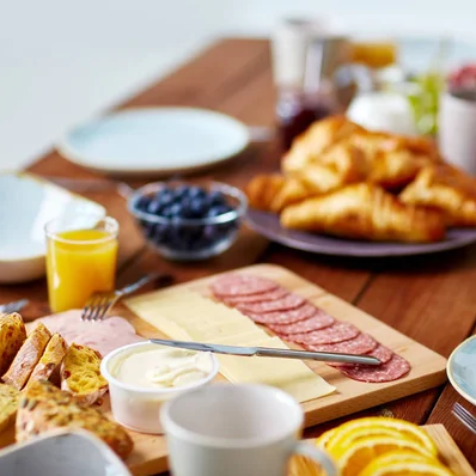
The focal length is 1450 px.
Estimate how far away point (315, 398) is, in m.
1.17
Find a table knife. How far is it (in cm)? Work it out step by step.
Pixel: (270, 353)
Endpoints: (151, 341), (378, 360)
Size in pixels = √((378 - 151)² + (360 - 341)²) = 228 px
Real size ≈ 19.0 cm
Distance = focal length × real size / size in pixels = 1450 × 19.0 / 228 = 120.8 cm
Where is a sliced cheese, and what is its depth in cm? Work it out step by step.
Pixel: (231, 333)
Endpoints: (128, 299), (329, 392)
Size in pixels = √((329 - 128)² + (392 - 299)²) = 221 px
Real size ≈ 19.4 cm
Distance = focal length × real size / size in pixels = 1450 × 19.4 / 221 = 127.3 cm
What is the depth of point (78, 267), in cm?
132.2
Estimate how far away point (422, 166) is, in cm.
150.0
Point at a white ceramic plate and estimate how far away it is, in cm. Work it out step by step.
Pixel: (156, 141)
Endpoints: (58, 146), (246, 136)
Size in pixels = √((246 - 58)² + (146 - 136)²) = 188 px
Real size ≈ 23.0 cm
Distance = focal length × real size / size in pixels = 1450 × 23.0 / 188 = 177.4 cm
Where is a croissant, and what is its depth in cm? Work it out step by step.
Pixel: (365, 217)
Endpoints: (284, 209), (444, 223)
Size in pixels = √((444 - 284)² + (223 - 209)²) = 161 px
Real size ≈ 16.1 cm
Distance = focal length × real size / size in pixels = 1450 × 16.1 / 161 = 145.0 cm
